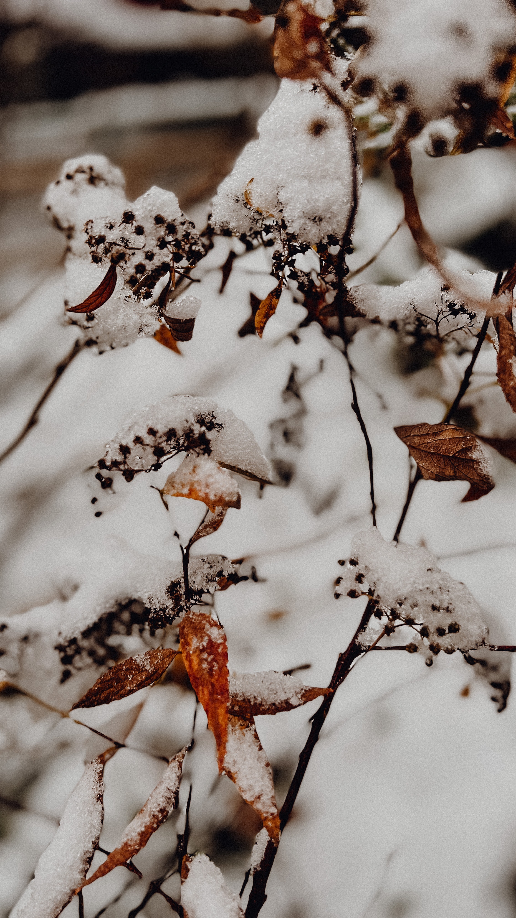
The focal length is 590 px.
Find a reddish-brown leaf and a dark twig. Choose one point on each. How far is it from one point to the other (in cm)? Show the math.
Reddish-brown leaf: at (208, 672), depth ≈ 19.7 cm
Dark twig: at (454, 405), depth ≈ 24.9 cm
Gap across the image ≈ 13.6 cm
Depth gap = 24.9 - 19.7 = 5.2 cm
Distance = √(gap across the image² + depth gap²) = √(13.6² + 5.2²) = 14.6 cm
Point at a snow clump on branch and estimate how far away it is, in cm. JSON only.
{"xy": [292, 170], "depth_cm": 23.5}
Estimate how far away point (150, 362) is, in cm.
27.6
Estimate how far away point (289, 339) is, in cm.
27.2
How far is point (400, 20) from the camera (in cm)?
23.5
